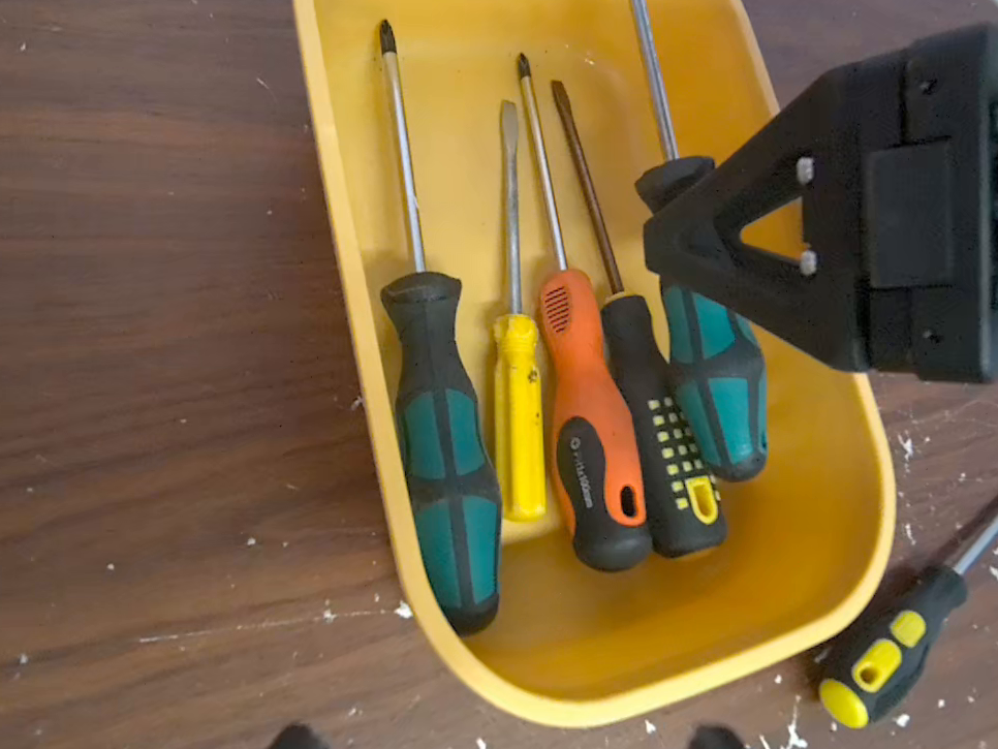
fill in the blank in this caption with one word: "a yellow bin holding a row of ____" screwdrivers
Should the jaws be shifted right to match up with the orange-and-black screwdriver at x=589, y=425? yes
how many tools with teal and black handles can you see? two of them
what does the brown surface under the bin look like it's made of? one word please wood
Relative to my fingertips, how far to the side is the yellow flat-blade screwdriver at x=520, y=412? right 8 mm
